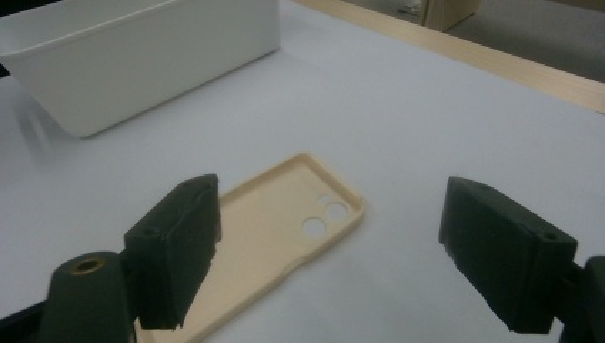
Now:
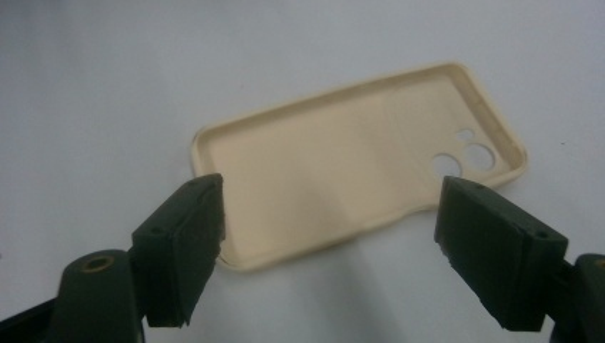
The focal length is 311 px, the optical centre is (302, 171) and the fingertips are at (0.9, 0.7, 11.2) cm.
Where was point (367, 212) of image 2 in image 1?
[260, 278]
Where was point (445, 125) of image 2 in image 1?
[308, 196]
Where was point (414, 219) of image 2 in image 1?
[298, 272]
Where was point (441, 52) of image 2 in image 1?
[296, 148]
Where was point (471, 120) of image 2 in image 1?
[326, 188]
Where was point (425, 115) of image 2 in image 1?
[292, 194]
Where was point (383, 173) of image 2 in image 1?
[267, 245]
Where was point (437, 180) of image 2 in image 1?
[309, 237]
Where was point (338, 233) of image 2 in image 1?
[244, 297]
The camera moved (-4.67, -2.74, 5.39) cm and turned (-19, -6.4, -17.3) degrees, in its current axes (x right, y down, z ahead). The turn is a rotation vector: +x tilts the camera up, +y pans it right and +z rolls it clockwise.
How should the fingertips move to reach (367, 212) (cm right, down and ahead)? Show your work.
Match in image 1: (260, 278)
Lens distortion: small
Corrected for the turn = (260, 278) rotated by (19, 6.4, 17.3) degrees = (283, 161)
Shift in x = 283 - 367 = -84 px
Pixels from centre = 283 - 302 = -19 px
Depth = (focal length * move right - pixels from centre * move ahead) / shift = (311 * (-4.67) - (-19) * 5.39) / (-84) = (-1452.37 - (-102.41)) / (-84) = -1349.96 / (-84) = 16.1 cm
Right of the camera = (x - centre x) * depth / focal length = (367 - 302) * 16.1 / 311 = 3.4 cm
Down from the camera = (y - centre y) * depth / focal length = (212 - 171) * 16.1 / 311 = 2.1 cm
Offset = (right, down, depth) - fingertips = (3.4, 2.1, 16.1) - (0.9, 0.7, 11.2) = (2.5, 1.4, 4.9) cm
Would the fingertips close on that exact spot? no
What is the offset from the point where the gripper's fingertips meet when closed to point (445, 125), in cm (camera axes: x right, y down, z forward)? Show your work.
Match in image 1: (308, 196)
Lens distortion: small
Corrected for the turn = (308, 196) rotated by (19, 6.4, 17.3) degrees = (351, 99)
Shift in x = 351 - 445 = -94 px
Pixels from centre = 351 - 302 = 49 px
Depth = (focal length * move right - pixels from centre * move ahead) / shift = (311 * (-4.67) - 49 * 5.39) / (-94) = (-1452.37 - 264.11) / (-94) = -1716.48 / (-94) = 18.3 cm
Right of the camera = (x - centre x) * depth / focal length = (445 - 302) * 18.3 / 311 = 8.4 cm
Down from the camera = (y - centre y) * depth / focal length = (125 - 171) * 18.3 / 311 = -2.7 cm
Offset = (right, down, depth) - fingertips = (8.4, -2.7, 18.3) - (0.9, 0.7, 11.2) = (7.5, -3.4, 7.1) cm
Would the fingertips close on that exact spot? no
